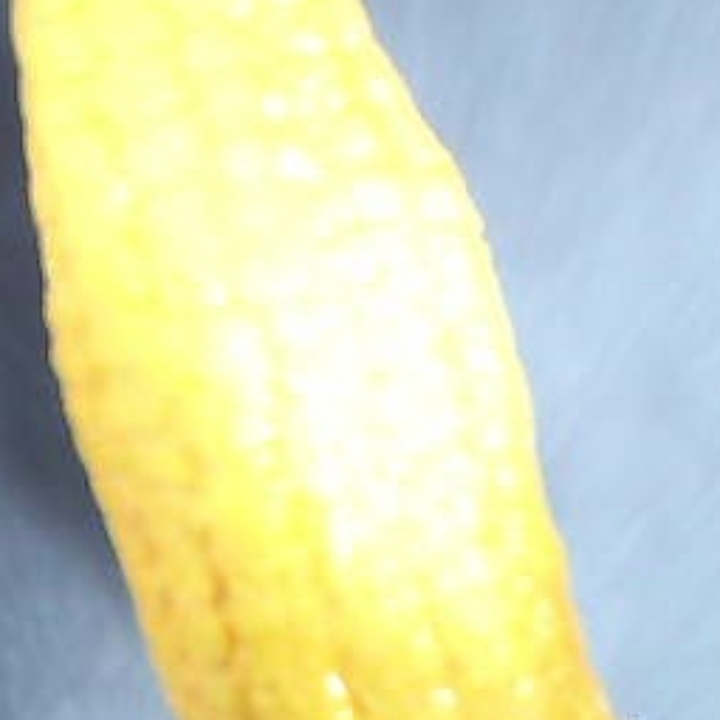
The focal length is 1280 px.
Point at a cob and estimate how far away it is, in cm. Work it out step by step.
Position in the image: (312, 540)
Edge pixels: (124, 567), (535, 452)
Size in the image = √((535 − 124)² + (567 − 452)²) = 427 px
Real size ≈ 3.5 cm
Distance from the camera = focal length × real size / size in the image = 1280 × 3.5 / 427 = 10.5 cm
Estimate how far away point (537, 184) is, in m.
0.27
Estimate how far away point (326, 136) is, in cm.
9.7
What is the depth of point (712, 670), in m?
0.27
